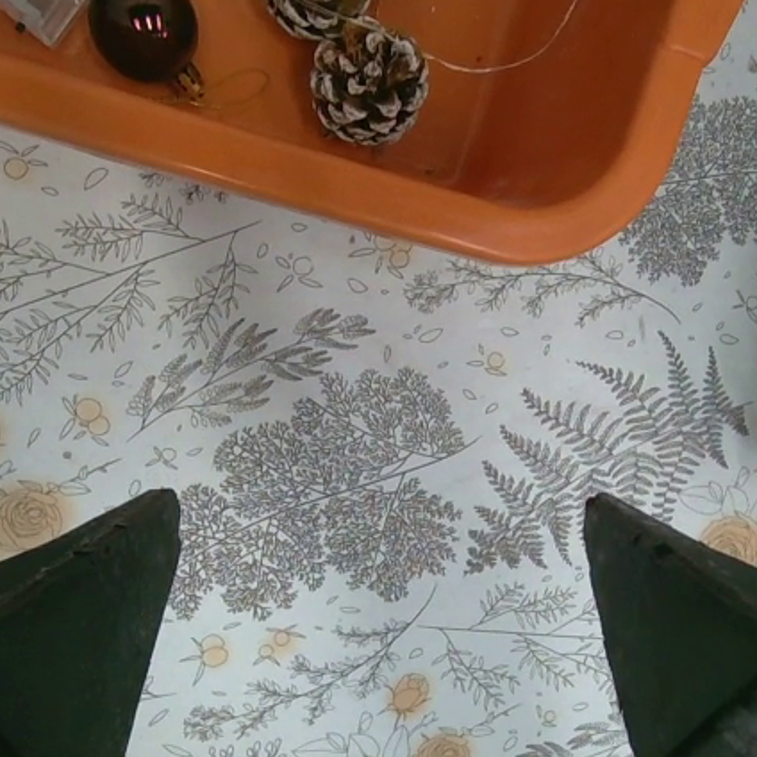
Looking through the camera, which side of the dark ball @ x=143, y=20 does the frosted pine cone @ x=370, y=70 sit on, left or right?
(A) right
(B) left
A
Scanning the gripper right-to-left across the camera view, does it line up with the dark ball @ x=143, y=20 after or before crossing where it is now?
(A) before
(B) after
B
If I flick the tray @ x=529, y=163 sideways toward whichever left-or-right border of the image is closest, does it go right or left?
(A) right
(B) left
A
